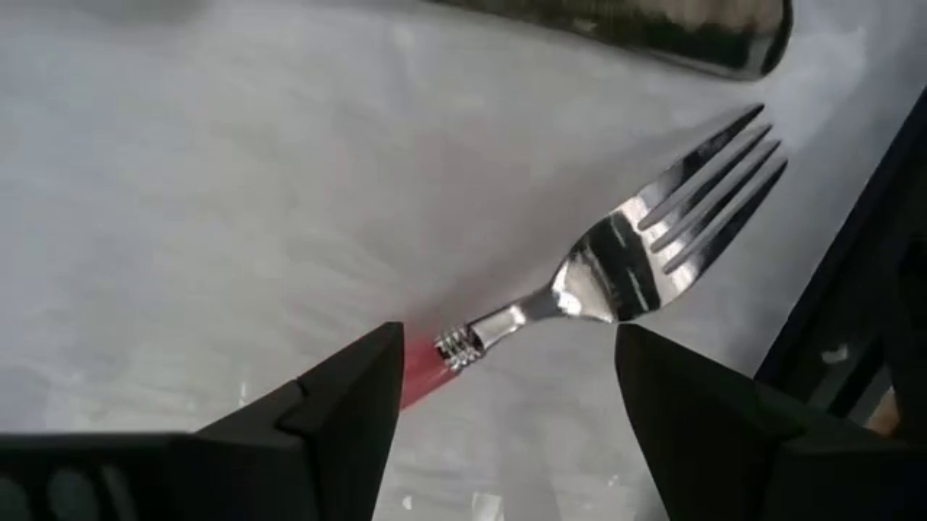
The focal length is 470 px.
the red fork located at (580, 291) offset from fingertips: 1.7 cm to the right, 0.8 cm up, 1.1 cm forward
